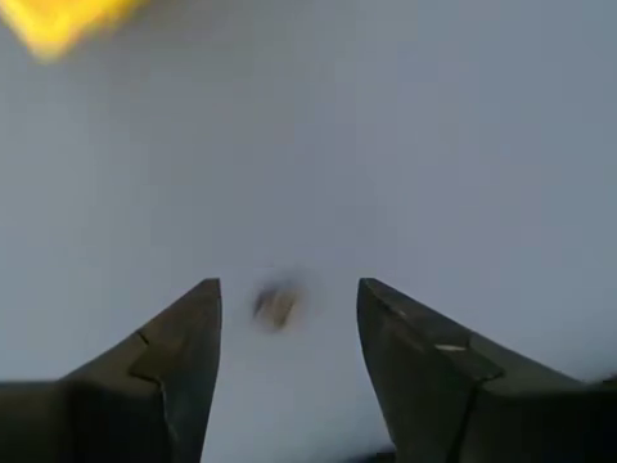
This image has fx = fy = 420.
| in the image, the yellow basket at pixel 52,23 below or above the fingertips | above |
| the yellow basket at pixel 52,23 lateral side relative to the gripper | left |
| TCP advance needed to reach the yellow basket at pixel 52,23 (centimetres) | 7 |
